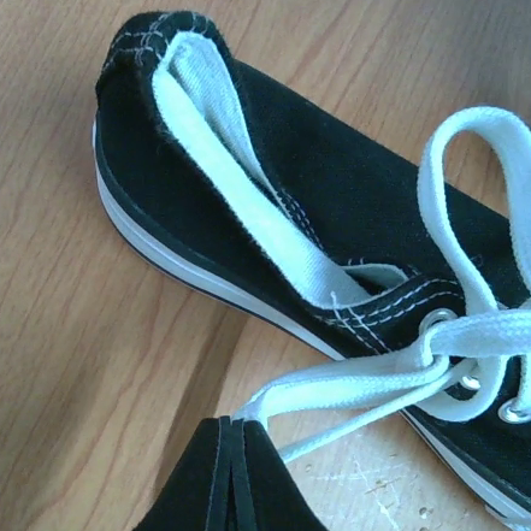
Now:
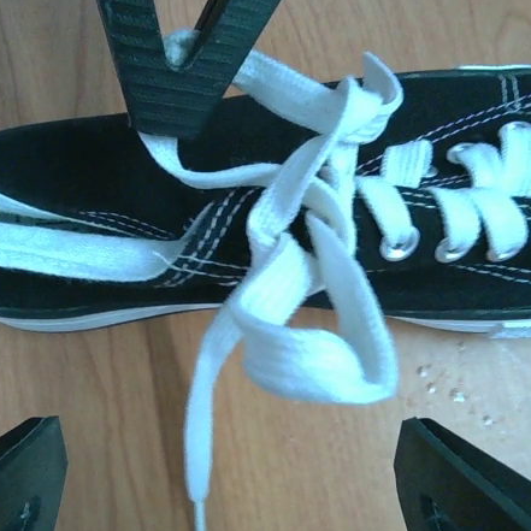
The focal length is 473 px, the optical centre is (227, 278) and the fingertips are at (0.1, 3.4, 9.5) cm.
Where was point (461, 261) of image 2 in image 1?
out of view
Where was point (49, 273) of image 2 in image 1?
[240, 222]
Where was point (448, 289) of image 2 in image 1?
[516, 464]
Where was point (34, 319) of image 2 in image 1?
[153, 237]
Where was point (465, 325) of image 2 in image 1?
[498, 499]
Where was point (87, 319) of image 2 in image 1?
[195, 271]
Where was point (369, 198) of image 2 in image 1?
[527, 361]
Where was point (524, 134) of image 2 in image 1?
out of view
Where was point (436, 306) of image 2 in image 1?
[499, 471]
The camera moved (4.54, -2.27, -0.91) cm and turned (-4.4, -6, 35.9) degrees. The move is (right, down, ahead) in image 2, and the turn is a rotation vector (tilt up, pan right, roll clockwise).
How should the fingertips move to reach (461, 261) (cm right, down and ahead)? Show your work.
In image 1: out of view, so can't triangulate
Depth ≈ 13.0 cm
Right of the camera = (x - centre x) · depth / focal length = (461 - 227) · 13.0 / 473 = 6.4 cm
Down from the camera = (y - centre y) · depth / focal length = (261 - 278) · 13.0 / 473 = -0.5 cm
Offset = (right, down, depth) - fingertips = (6.4, -0.5, 13.0) - (0.1, 3.4, 9.5) = (6.3, -3.9, 3.5) cm
Between the fingers? no
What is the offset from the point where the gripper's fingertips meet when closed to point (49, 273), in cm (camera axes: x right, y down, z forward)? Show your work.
In image 1: (240, 222)
Lens distortion: small
Corrected for the turn = (240, 222) rotated by (4.4, 6, -35.9) degrees = (240, 175)
Disparity in x = 240 - 49 = 191 px
Pixels from centre = 240 - 227 = 13 px
Depth = (focal length · move right - pixels from centre · move ahead) / disparity = (473 · 4.54 - 13 · (-0.91)) / 191 = (2147.42 - (-11.83)) / 191 = 2159.25 / 191 = 11.3 cm
Right of the camera = (x - centre x) · depth / focal length = (49 - 227) · 11.3 / 473 = -4.3 cm
Down from the camera = (y - centre y) · depth / focal length = (273 - 278) · 11.3 / 473 = -0.1 cm
Offset = (right, down, depth) - fingertips = (-4.3, -0.1, 11.3) - (0.1, 3.4, 9.5) = (-4.4, -3.5, 1.8) cm
Between the fingers? no
